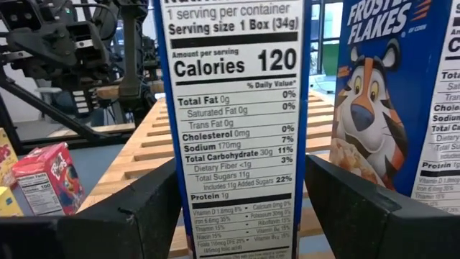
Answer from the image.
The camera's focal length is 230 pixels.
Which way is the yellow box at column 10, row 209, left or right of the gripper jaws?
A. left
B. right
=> A. left
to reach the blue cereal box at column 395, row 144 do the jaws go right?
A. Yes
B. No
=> A. Yes
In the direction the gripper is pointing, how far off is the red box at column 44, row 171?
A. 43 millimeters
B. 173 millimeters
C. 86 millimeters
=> B. 173 millimeters
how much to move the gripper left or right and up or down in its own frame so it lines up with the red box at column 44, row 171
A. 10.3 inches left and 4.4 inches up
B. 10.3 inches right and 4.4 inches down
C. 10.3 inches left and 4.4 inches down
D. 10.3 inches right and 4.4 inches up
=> C. 10.3 inches left and 4.4 inches down
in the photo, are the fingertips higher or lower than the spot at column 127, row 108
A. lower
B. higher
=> A. lower
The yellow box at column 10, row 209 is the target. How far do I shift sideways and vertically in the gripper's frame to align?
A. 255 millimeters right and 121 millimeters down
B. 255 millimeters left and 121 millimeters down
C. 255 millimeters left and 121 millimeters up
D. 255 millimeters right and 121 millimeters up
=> B. 255 millimeters left and 121 millimeters down
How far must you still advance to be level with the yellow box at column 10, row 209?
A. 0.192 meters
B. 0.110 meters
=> B. 0.110 meters
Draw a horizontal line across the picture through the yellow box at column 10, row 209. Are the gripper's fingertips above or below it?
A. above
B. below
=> A. above
